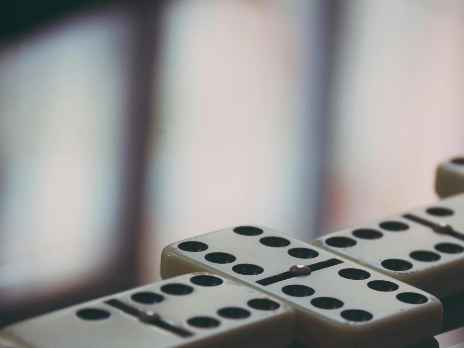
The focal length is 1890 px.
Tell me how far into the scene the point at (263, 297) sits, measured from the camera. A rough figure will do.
35 cm
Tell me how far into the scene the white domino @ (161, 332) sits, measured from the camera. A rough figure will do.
33 cm
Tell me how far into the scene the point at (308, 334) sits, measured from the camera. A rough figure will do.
35 cm
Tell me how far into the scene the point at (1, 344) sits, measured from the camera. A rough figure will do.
32 cm
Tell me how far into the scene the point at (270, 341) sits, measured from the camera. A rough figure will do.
34 cm
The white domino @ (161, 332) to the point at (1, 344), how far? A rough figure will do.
3 cm
